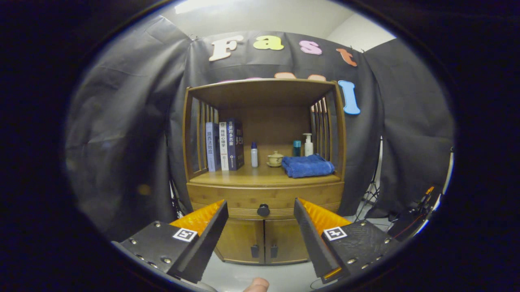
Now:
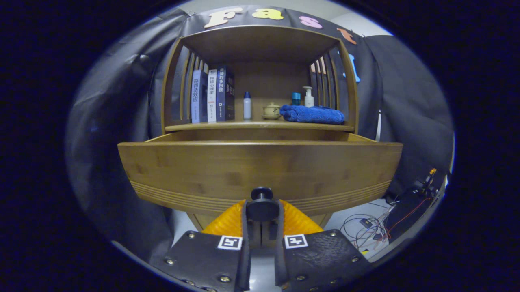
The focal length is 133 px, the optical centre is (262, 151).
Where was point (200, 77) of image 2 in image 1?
[212, 129]
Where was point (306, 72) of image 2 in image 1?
[307, 115]
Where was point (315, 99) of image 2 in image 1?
[313, 144]
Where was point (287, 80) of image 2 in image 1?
[290, 125]
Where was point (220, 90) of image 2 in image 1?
[230, 143]
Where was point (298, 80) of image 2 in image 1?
[300, 123]
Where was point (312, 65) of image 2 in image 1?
[312, 107]
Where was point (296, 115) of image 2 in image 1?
[292, 173]
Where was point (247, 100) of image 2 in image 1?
[254, 151]
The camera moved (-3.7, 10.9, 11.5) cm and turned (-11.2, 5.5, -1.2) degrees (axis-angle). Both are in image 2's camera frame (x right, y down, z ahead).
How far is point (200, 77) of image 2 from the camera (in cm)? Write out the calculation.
In image 1: (212, 129)
Lens distortion: too large to triangulate
Depth by eye ≈ 38.9 cm
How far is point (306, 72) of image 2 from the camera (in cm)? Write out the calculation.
In image 1: (307, 115)
Lens distortion: too large to triangulate
Depth by eye ≈ 56.1 cm
